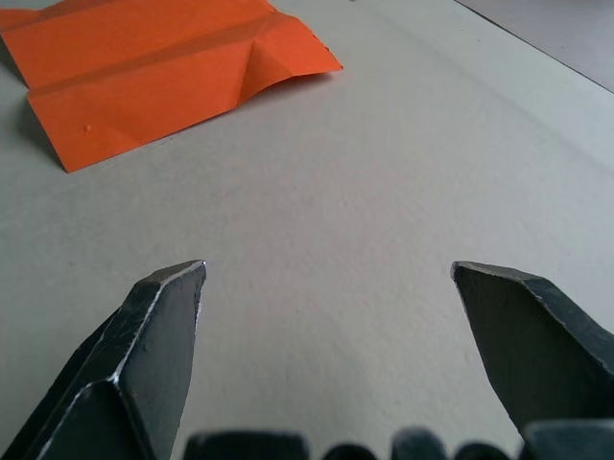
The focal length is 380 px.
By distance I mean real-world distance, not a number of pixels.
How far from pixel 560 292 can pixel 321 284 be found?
0.09 metres

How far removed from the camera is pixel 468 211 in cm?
16.8

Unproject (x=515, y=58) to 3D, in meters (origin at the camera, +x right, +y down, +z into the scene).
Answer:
(0.131, -0.106, 0.233)

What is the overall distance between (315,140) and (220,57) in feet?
0.24

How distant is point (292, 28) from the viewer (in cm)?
22.3

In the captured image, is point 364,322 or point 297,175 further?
point 297,175

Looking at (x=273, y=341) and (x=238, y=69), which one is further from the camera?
(x=238, y=69)

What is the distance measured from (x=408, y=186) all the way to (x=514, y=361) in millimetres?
109

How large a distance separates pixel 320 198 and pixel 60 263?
10.9 centimetres

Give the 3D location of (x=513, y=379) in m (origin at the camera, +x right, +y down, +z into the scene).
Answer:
(0.043, 0.032, 0.078)

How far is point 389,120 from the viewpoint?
196 mm

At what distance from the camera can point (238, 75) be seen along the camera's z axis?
0.20 metres

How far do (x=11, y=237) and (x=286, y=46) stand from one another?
164mm

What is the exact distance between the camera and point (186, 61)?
0.20 metres

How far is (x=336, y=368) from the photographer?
0.420ft

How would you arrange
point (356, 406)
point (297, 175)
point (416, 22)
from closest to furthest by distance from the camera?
point (356, 406)
point (297, 175)
point (416, 22)

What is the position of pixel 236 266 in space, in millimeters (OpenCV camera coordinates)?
(-28, 16, 149)

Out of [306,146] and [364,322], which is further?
[306,146]

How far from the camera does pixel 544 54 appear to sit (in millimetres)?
238

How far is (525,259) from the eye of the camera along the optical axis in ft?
0.51

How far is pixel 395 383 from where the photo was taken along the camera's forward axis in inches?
4.97

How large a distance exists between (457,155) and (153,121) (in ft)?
0.50

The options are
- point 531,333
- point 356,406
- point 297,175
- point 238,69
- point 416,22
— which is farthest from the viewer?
point 416,22
